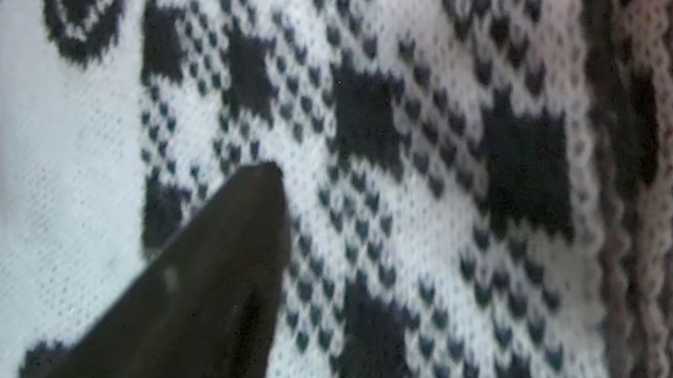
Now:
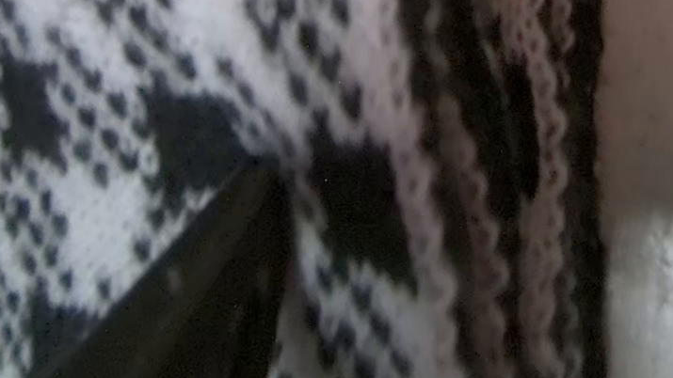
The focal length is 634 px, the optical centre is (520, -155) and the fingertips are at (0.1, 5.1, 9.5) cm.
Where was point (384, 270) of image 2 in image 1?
[540, 224]
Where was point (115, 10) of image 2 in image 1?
out of view
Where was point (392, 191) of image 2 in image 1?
[562, 151]
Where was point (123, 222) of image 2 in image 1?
[312, 173]
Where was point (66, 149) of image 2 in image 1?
[274, 108]
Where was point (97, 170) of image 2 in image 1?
[295, 128]
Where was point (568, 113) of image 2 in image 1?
out of view
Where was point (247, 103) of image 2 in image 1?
[418, 83]
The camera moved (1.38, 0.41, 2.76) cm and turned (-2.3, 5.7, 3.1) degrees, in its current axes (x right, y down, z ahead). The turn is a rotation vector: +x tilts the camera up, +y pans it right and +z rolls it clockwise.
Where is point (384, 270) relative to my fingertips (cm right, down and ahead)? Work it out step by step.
Match in image 1: (540, 224)
Lens distortion: small
Without the rotation = (540, 224) rotated by (2.3, -5.7, -3.1) degrees = (497, 190)
Parallax in x = 497 − 384 = 113 px
Pixels from centre = 497 − 520 = -23 px
Depth = (focal length × move right − pixels from centre × move ahead) / parallax = (634 × 1.38 − (-23) × 2.76) / 113 = (874.92 − (-63.48)) / 113 = 938.4 / 113 = 8.3 cm
Right of the camera ≈ -1.8 cm
Down from the camera ≈ 5.2 cm
Offset = (right, down, depth) − fingertips = (-1.8, 5.2, 8.3) − (0.1, 5.1, 9.5) = (-1.9, 0.1, -1.2) cm
Between the fingers? yes
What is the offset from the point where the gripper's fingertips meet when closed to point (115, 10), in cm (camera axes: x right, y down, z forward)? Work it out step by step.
Match in image 1: out of view, so can't triangulate
Estimated depth ≈ 9.7 cm
Right of the camera = (x − centre x) × depth / focal length = (115 − 520) × 9.7 / 634 = -6.2 cm
Down from the camera = (y − centre y) × depth / focal length = (10 − (-155)) × 9.7 / 634 = 2.5 cm
Offset = (right, down, depth) − fingertips = (-6.2, 2.5, 9.7) − (0.1, 5.1, 9.5) = (-6.3, -2.6, 0.2) cm
Between the fingers? no
